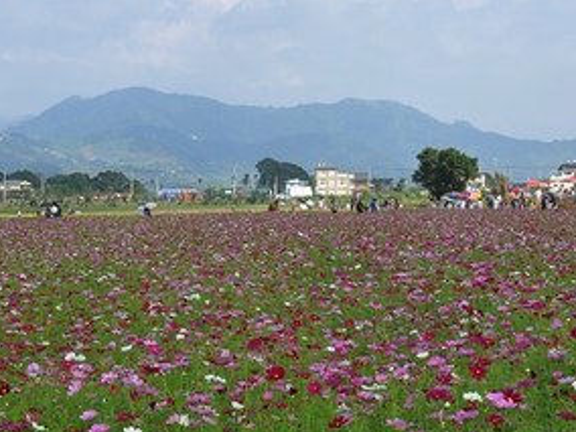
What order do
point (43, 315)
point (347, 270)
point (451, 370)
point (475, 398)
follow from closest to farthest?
point (475, 398) → point (451, 370) → point (43, 315) → point (347, 270)

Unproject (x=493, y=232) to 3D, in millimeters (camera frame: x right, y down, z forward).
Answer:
(6089, 481, 25210)

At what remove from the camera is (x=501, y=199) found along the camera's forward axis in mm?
76993

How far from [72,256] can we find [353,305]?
1037cm

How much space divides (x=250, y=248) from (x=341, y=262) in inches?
154

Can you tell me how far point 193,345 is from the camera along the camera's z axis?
388 inches

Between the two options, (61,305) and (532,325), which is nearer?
(532,325)

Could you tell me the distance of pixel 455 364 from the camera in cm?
823

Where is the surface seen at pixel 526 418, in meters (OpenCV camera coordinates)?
(1.79, 1.52, 6.44)

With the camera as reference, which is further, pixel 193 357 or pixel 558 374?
pixel 193 357

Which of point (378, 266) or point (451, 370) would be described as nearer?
point (451, 370)

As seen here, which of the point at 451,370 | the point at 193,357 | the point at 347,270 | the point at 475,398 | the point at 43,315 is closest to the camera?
the point at 475,398

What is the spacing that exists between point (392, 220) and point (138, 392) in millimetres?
29131

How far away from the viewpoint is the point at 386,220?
36.3m

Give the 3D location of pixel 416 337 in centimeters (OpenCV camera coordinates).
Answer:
(146, 138, 966)

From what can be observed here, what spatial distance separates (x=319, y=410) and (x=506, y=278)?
8069 mm

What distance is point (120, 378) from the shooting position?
7.88 m

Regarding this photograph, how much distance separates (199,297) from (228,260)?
5.21 m

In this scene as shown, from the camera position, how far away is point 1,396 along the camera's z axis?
754cm

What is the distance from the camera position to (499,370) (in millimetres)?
7995

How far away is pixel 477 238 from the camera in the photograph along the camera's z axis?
22561 millimetres

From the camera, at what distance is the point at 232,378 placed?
26.9 feet

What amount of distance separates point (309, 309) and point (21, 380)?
4.68 meters
